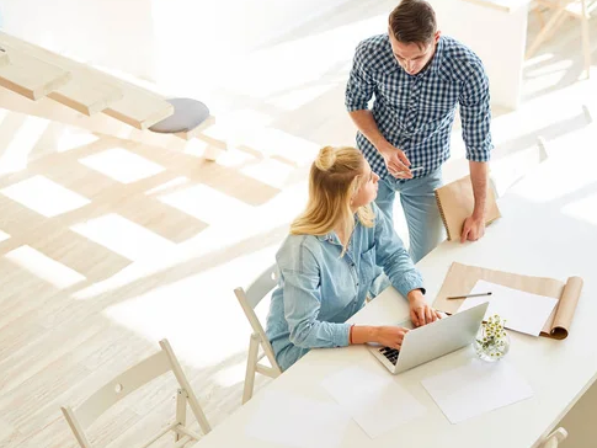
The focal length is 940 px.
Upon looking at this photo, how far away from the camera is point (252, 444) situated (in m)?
2.67

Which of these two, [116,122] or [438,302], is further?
[116,122]

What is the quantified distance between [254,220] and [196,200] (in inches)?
15.7

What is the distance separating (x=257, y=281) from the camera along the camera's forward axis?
10.9 feet

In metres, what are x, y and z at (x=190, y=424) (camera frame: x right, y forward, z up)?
(-0.45, 3.93, -0.84)

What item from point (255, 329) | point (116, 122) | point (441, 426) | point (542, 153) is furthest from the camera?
point (116, 122)

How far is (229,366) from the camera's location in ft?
13.8

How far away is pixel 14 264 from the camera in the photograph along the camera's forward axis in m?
4.85

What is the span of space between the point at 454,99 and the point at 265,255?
176cm

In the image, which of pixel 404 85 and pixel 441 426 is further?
pixel 404 85

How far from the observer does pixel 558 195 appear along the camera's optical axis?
11.9 feet

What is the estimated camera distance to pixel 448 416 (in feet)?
8.91

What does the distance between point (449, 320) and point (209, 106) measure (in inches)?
121

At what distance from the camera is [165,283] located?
15.4 feet

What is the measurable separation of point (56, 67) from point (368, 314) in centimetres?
221

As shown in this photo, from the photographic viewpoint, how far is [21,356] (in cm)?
430

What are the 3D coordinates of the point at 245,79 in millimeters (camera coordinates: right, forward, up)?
(-365, 6497, 996)

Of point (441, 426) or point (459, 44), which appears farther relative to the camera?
point (459, 44)

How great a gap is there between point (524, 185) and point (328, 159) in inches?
43.4

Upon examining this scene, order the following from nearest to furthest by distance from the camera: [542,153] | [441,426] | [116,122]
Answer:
[441,426] → [542,153] → [116,122]

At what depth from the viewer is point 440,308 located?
3.13 metres

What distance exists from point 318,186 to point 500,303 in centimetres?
73

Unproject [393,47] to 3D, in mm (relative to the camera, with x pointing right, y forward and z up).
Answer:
(319, 3173, 595)
